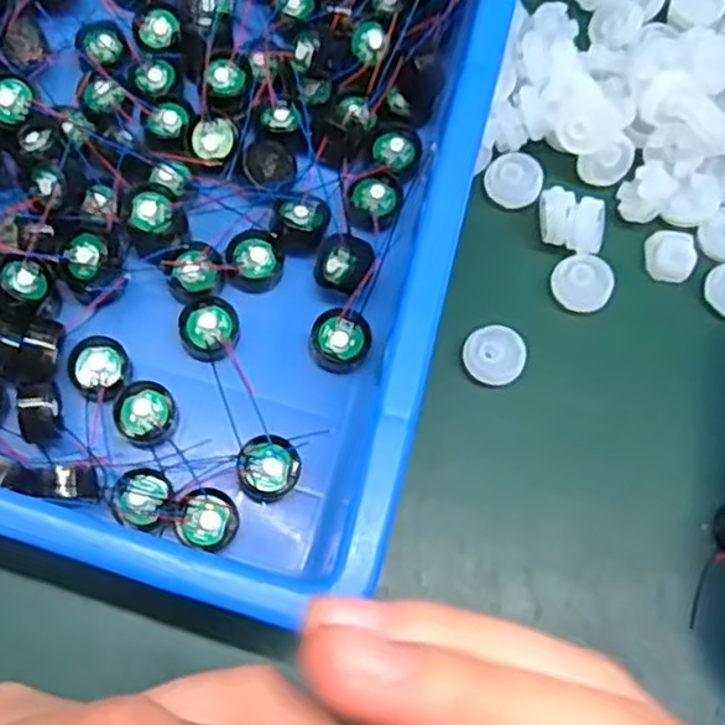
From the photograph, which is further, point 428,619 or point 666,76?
point 666,76

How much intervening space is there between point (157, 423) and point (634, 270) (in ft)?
0.615

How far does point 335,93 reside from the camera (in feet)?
1.065

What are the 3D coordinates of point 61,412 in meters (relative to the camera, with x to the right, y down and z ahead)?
(-0.105, 0.017, 0.272)

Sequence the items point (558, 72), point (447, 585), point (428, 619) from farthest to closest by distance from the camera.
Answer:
point (558, 72) > point (447, 585) > point (428, 619)

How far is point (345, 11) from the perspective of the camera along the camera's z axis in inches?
12.69

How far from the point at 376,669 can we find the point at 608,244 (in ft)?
0.838

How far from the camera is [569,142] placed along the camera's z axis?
316 millimetres

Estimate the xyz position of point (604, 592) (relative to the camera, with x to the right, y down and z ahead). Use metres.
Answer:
(0.078, 0.076, 0.283)

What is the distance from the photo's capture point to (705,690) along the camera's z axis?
275 mm

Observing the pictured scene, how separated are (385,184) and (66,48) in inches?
5.48

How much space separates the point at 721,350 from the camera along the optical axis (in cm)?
32.2

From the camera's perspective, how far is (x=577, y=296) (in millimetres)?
313

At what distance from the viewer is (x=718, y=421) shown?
315 mm

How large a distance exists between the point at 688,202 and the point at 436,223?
124 mm

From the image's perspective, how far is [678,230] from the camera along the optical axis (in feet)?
1.080

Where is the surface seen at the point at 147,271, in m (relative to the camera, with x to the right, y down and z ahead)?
(-0.079, -0.033, 0.291)

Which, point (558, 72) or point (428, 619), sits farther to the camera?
point (558, 72)

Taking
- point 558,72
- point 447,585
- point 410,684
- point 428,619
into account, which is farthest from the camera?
point 558,72

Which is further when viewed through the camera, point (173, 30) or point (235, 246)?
point (173, 30)

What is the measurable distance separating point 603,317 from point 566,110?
0.256ft

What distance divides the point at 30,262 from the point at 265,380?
0.303ft

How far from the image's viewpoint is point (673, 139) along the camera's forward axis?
0.326m
